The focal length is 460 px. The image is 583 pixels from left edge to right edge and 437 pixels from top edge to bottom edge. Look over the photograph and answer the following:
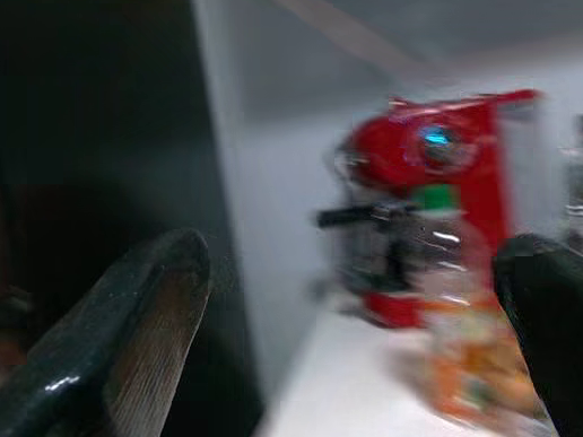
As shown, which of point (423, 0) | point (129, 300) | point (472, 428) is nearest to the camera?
point (129, 300)

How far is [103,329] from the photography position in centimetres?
6.3

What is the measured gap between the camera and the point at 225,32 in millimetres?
832

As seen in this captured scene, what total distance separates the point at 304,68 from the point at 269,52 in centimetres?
7.1

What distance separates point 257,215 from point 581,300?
0.799m

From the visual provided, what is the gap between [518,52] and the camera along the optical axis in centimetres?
77.9

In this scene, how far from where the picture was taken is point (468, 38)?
78.9 centimetres

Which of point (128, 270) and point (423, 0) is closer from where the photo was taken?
point (128, 270)

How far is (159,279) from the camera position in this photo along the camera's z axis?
74mm

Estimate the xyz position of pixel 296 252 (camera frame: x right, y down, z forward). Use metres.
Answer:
(0.010, 0.063, 0.852)

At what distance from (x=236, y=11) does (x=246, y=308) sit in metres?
0.547

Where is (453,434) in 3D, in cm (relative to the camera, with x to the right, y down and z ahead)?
(12.0, 16.0, 33.5)

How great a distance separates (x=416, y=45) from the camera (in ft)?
2.620

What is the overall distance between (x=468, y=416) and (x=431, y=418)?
0.114 feet

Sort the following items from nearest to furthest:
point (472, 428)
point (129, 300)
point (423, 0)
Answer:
point (129, 300) < point (472, 428) < point (423, 0)

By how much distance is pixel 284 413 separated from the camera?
1.428 ft

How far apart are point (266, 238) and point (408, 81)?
388 mm

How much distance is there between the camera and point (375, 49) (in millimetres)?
805

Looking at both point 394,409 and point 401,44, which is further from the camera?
point 401,44

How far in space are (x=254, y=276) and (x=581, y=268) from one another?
0.814 m

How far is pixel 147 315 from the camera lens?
0.069m

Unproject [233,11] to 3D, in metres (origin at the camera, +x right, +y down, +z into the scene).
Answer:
(-0.106, -0.377, 0.824)

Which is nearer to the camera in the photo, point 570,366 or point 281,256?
point 570,366
